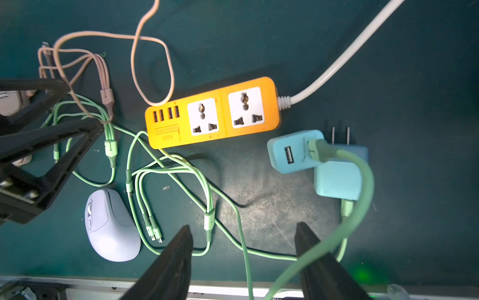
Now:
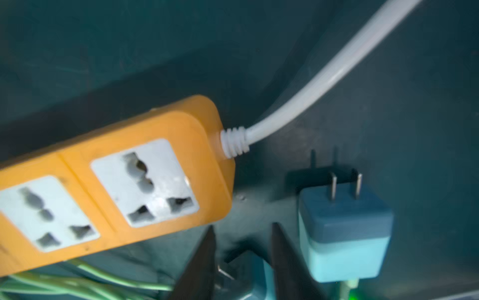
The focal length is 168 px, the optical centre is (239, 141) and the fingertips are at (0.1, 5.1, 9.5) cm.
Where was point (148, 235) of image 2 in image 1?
[238, 133]
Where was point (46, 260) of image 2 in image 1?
[191, 142]
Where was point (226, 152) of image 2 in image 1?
[280, 106]
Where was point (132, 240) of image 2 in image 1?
[230, 135]
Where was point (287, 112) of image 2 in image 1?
[311, 87]
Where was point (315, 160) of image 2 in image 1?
[327, 125]
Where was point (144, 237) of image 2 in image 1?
[236, 134]
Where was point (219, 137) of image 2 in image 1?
[277, 97]
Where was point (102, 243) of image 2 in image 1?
[217, 134]
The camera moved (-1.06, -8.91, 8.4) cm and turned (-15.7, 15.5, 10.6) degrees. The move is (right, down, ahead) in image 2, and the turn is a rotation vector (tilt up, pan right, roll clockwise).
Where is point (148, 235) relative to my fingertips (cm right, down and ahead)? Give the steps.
In image 1: (238, 133)
Lens distortion: small
Without the rotation = (238, 133) rotated by (15.7, -15.5, -10.6) degrees = (184, 89)
Shift in y = 89 - 235 = -146 px
Pixels from centre = 89 - 141 = -52 px
Depth = (focal length * move down - pixels from centre * move ahead) / shift = (168 * (-8.91) - (-52) * 8.4) / (-146) = (-1496.88 - (-436.8)) / (-146) = -1060.08 / (-146) = 7.3 cm
Right of the camera ≈ -4.0 cm
Down from the camera ≈ 3.8 cm
Offset = (right, down, depth) - fingertips = (-4.0, 3.8, 7.3) - (0.1, 5.1, 9.5) = (-4.1, -1.3, -2.2) cm
If I closed now, would that point be between the fingertips? no
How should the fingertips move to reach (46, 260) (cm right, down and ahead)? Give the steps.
In image 1: (191, 142)
Lens distortion: small
Without the rotation = (191, 142) rotated by (15.7, -15.5, -10.6) degrees = (130, 107)
Shift in y = 107 - 260 = -153 px
Pixels from centre = 107 - 141 = -34 px
Depth = (focal length * move down - pixels from centre * move ahead) / shift = (168 * (-8.91) - (-34) * 8.4) / (-153) = (-1496.88 - (-285.6)) / (-153) = -1211.28 / (-153) = 7.9 cm
Right of the camera ≈ -9.1 cm
Down from the camera ≈ 5.3 cm
Offset = (right, down, depth) - fingertips = (-9.1, 5.3, 7.9) - (0.1, 5.1, 9.5) = (-9.2, 0.2, -1.6) cm
If I closed now, would that point be between the fingertips? no
